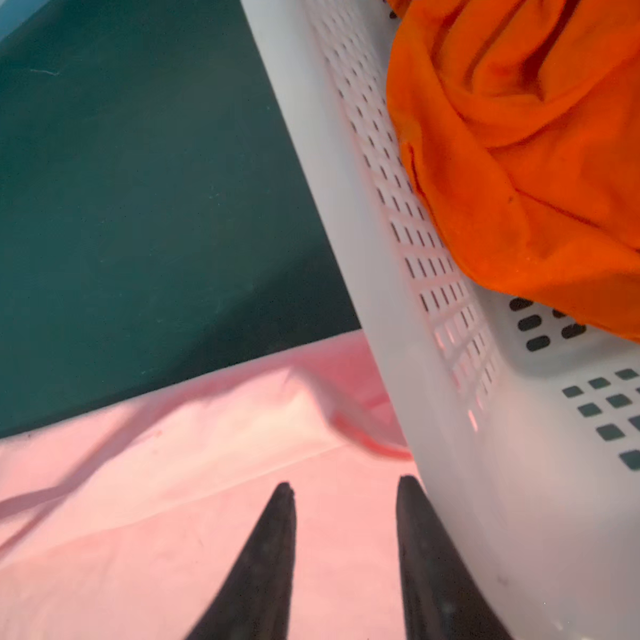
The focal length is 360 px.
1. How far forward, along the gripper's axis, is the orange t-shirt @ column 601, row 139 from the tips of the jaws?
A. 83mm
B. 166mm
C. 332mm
A. 83mm
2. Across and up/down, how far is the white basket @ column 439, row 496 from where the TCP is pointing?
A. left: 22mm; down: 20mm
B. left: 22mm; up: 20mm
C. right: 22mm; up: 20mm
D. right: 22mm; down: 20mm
C. right: 22mm; up: 20mm
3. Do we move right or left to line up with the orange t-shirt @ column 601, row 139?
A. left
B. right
B. right
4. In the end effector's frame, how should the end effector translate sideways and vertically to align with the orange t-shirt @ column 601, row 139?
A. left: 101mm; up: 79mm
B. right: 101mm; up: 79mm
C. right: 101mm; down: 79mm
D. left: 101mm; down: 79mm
B. right: 101mm; up: 79mm
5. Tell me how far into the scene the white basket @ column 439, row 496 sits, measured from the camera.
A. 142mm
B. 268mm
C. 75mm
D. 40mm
C. 75mm
